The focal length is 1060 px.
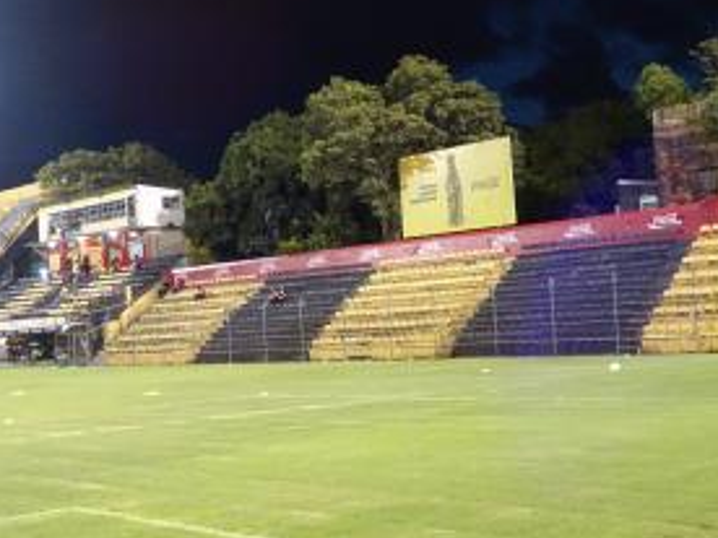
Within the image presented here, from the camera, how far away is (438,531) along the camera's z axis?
6333mm

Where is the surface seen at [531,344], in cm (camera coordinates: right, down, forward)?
(475, 207, 2908)

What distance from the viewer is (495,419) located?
12560 mm

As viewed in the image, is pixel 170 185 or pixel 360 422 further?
pixel 170 185

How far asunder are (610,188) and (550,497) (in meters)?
42.1

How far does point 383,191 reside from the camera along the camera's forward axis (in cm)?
4731

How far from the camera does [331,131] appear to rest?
4829 centimetres

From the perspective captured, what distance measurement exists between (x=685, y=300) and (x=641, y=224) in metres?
4.35

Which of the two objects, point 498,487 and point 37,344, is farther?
point 37,344

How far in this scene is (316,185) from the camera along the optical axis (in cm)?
4969

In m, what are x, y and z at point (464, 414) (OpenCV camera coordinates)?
(1.34, 1.85, 13.49)

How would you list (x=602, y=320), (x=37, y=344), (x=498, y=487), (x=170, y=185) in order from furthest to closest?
(x=170, y=185) > (x=37, y=344) > (x=602, y=320) > (x=498, y=487)

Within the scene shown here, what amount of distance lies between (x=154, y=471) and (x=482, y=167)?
94.7 feet

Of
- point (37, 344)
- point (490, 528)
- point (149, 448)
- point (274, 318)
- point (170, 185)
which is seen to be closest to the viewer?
point (490, 528)

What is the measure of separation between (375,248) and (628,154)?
1597cm

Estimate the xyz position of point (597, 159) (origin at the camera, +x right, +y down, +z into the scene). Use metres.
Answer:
(10.99, -5.04, 48.72)

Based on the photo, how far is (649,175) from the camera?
48.0 metres

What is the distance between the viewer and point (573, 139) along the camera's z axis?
4997cm

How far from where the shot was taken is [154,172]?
7041cm

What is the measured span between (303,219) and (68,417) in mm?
39085

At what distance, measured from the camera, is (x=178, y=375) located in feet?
98.7

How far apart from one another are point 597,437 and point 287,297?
29860 millimetres

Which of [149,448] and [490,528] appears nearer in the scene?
[490,528]
